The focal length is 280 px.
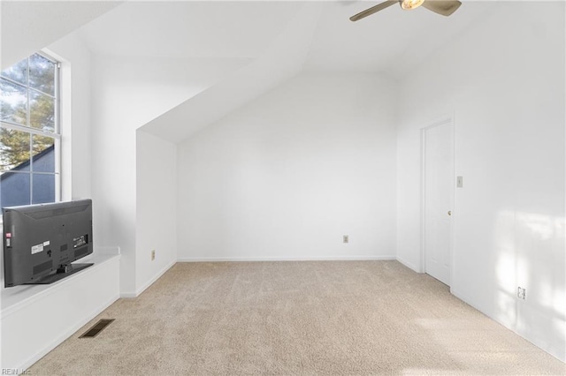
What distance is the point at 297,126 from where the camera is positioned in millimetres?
4500

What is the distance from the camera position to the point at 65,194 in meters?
2.80

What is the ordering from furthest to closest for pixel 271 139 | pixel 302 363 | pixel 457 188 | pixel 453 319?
pixel 271 139, pixel 457 188, pixel 453 319, pixel 302 363

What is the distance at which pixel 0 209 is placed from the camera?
218 centimetres

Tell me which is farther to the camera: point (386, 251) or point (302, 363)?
point (386, 251)

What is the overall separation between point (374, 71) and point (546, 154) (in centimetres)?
288

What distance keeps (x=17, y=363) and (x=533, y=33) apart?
432 centimetres

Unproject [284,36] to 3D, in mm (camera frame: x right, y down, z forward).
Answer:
(14, -1589, 2963)

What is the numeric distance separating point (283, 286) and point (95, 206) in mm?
2276

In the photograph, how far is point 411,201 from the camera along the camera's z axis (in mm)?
4078

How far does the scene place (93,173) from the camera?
306 cm

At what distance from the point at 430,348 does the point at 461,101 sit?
95.6 inches

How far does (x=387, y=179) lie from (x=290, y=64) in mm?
2318

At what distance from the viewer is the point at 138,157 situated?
314cm

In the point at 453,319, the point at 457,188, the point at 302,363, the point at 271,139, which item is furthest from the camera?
the point at 271,139

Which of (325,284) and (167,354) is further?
(325,284)

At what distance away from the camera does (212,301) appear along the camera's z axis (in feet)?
9.65

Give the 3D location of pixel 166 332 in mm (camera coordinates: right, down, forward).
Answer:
(-957, 1190, 2328)

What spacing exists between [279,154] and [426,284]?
106 inches

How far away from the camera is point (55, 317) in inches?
84.0

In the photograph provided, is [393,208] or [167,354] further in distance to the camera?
[393,208]

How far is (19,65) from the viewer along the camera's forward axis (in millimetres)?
2334

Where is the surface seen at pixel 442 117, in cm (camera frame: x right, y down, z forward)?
(187, -82, 332)
